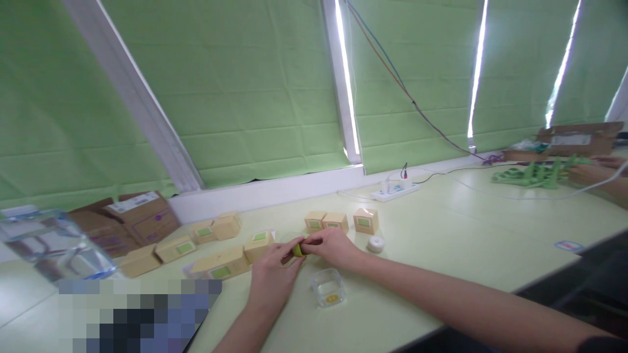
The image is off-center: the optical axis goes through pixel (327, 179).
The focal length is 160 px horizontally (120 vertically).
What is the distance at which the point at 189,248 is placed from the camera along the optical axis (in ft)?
1.479

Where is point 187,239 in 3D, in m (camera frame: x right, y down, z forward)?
(-0.392, 0.225, 0.448)

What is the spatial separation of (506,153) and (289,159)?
1.322 meters

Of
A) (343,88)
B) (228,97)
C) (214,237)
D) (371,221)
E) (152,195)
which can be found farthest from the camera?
(343,88)

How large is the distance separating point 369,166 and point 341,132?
0.269 metres

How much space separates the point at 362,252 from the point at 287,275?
13.4 centimetres

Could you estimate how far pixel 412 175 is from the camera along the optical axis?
2.208 feet

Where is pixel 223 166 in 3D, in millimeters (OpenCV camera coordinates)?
(-504, -81, 775)

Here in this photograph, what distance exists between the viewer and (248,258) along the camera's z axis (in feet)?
1.178

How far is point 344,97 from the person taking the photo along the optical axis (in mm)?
755

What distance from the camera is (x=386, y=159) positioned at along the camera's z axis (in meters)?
0.797

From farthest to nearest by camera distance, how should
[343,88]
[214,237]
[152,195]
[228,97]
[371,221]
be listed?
[343,88]
[228,97]
[152,195]
[214,237]
[371,221]

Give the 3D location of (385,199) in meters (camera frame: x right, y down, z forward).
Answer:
(0.218, 0.104, 0.594)

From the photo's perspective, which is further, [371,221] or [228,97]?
[228,97]

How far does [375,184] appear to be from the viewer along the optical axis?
0.821m

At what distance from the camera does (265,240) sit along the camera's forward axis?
386 mm

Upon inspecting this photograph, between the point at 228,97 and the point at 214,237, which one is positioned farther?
the point at 228,97

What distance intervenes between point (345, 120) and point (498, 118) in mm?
918

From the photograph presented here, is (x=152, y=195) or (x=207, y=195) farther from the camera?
(x=207, y=195)

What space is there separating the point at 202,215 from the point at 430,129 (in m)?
1.236

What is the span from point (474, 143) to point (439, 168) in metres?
0.427

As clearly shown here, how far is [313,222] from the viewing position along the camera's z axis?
1.409ft

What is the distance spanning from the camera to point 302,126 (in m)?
0.770
